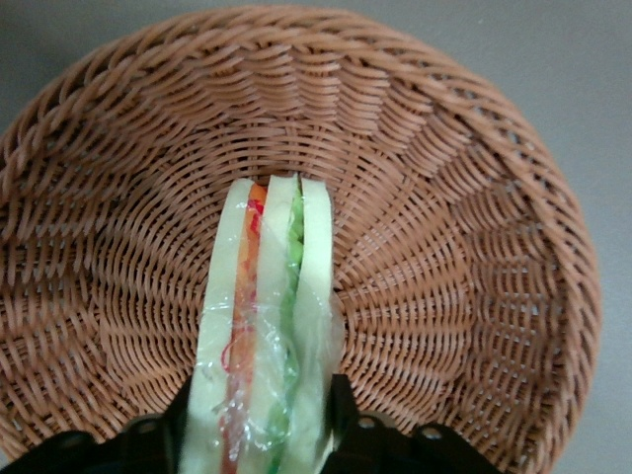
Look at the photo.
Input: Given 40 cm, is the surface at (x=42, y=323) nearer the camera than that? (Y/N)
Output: Y.
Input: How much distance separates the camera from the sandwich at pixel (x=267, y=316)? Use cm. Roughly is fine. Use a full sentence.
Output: The sandwich at pixel (x=267, y=316) lies at roughly 15 cm from the camera.
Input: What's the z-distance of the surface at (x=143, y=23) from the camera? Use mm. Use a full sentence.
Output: Seen from the camera, the surface at (x=143, y=23) lies at a depth of 195 mm.
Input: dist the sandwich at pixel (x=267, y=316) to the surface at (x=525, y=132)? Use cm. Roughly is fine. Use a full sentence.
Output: The Euclidean distance from the sandwich at pixel (x=267, y=316) to the surface at (x=525, y=132) measures 12 cm.
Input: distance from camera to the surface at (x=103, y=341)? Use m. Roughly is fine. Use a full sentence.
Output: In camera coordinates, the surface at (x=103, y=341) has a depth of 0.22 m.
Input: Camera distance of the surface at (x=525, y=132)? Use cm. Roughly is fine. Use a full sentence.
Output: In this image, the depth of the surface at (x=525, y=132) is roughly 15 cm.
